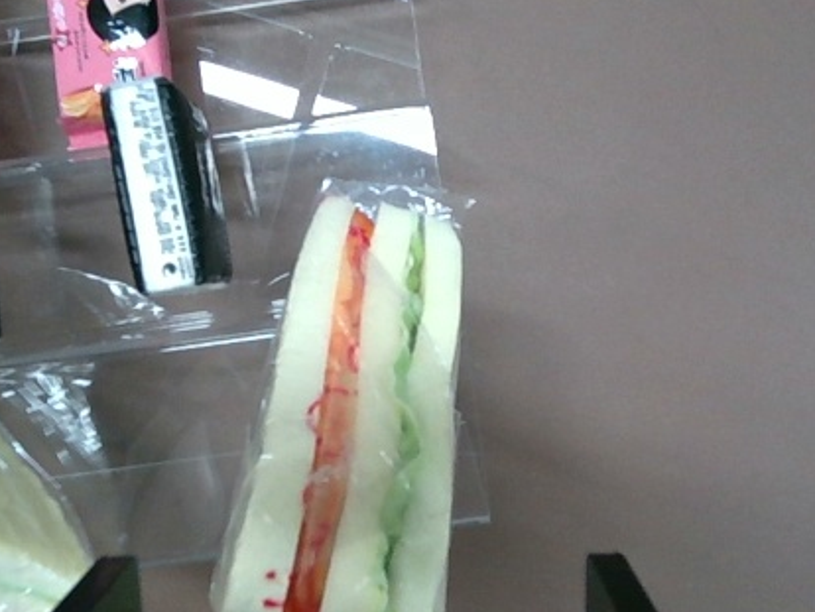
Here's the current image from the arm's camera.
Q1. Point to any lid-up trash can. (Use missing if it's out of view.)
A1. missing

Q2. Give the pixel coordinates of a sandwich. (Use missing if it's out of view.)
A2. (353, 498)

